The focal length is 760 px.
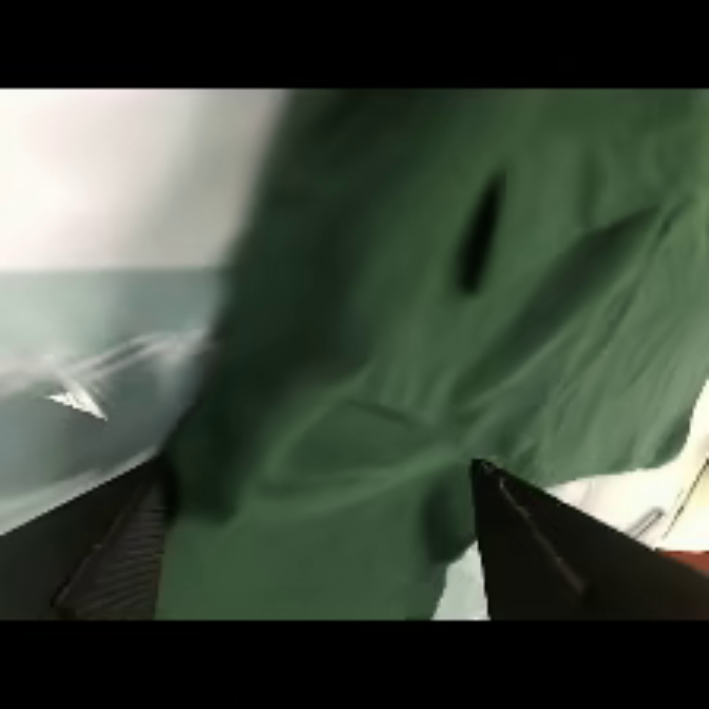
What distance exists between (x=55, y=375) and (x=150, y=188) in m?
0.040

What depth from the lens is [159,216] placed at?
144mm

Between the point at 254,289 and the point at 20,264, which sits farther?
the point at 254,289

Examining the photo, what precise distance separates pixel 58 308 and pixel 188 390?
0.042 metres

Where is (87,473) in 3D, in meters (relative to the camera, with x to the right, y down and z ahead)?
(-0.052, 0.023, 0.163)

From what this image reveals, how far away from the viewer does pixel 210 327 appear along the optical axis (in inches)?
6.61

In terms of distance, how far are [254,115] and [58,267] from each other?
0.156ft

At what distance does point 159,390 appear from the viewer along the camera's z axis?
0.166m

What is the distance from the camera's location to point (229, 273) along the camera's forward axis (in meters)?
0.164

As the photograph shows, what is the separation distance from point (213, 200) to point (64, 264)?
3.3cm

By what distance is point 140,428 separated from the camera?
0.168 m

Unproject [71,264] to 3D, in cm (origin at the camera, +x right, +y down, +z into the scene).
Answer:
(-4.6, -1.8, 13.5)

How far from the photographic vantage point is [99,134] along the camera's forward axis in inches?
4.99

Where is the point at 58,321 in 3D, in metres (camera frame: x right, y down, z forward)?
(-0.050, -0.008, 0.139)

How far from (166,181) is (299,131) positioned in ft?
0.108

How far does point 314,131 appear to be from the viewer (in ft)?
0.526

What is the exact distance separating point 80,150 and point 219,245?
3.9 cm

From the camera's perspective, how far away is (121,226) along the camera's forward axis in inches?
5.47

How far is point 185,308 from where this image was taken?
160 millimetres
